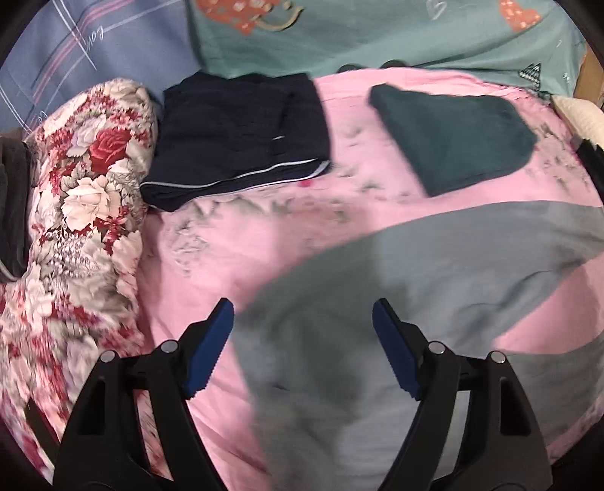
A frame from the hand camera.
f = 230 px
Of the pair pixel column 379, row 109 and the folded dark green garment @ column 457, row 136, the one farther out is pixel column 379, row 109.
The pink bedsheet @ column 264, row 234 and the folded dark green garment @ column 457, row 136 are 0.27 m apart.
The vector from pixel column 379, row 109 to pixel column 444, row 155 has a length of 0.11 m.
Relative to the camera, pixel column 185, row 369 sits at a depth of 0.06 m.
The distance between the lens and the pink bedsheet @ column 264, row 234 is 0.24 m.
